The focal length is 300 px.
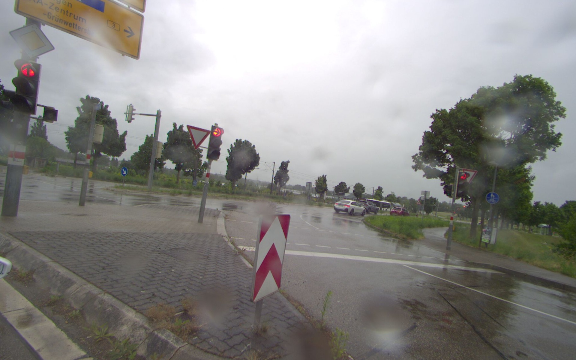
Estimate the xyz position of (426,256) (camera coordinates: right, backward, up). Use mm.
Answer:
(4992, -10777, -2410)

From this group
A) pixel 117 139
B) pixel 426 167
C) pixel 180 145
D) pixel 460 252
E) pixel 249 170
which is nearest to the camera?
pixel 460 252

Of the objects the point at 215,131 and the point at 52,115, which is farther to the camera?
the point at 215,131

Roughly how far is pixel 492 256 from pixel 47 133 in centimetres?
1646

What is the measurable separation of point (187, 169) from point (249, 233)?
5473 centimetres

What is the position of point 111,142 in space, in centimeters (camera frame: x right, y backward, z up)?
(-2227, -3715, 545)

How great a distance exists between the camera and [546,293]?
24.1 feet

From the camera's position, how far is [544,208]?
74288 millimetres

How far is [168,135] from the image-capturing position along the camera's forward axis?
42.0 meters

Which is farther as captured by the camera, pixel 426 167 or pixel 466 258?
pixel 426 167

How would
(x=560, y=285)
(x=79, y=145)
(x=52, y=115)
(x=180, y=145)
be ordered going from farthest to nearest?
(x=180, y=145)
(x=79, y=145)
(x=560, y=285)
(x=52, y=115)

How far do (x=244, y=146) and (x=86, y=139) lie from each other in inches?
883

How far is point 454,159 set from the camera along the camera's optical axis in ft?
57.1

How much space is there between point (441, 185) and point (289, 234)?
2140cm

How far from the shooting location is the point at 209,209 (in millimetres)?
14226

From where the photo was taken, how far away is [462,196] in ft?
43.0

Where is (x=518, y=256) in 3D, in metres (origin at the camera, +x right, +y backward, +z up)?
(10.19, -13.15, -2.91)

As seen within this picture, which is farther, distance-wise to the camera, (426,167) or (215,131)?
(426,167)

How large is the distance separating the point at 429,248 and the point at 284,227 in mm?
6542

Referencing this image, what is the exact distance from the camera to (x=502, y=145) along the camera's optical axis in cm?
1627

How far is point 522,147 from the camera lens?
15819mm

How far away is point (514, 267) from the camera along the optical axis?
1031 centimetres

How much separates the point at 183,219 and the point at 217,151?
262 centimetres
